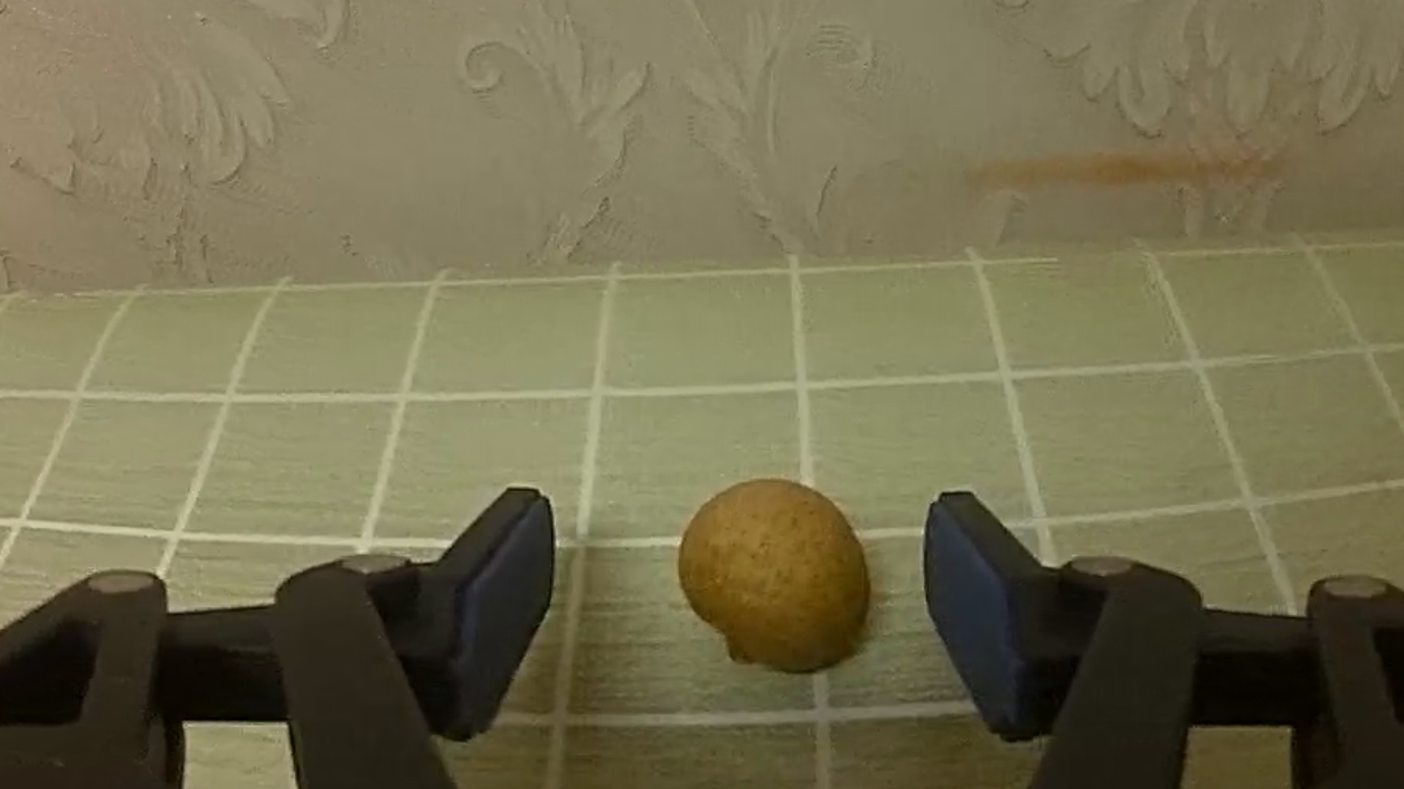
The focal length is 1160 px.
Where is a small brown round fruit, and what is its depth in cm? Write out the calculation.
Pixel: (771, 558)
Endpoints: (722, 492), (835, 662)
Span in the image = √((835 − 722)² + (662 − 492)²) = 204 px
Physical span ≈ 2.9 cm
Depth = focal length × physical span / span in the image = 1160 × 2.9 / 204 = 16.5 cm
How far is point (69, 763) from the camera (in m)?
0.061
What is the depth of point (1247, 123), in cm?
25.5
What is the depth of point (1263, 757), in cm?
13.4
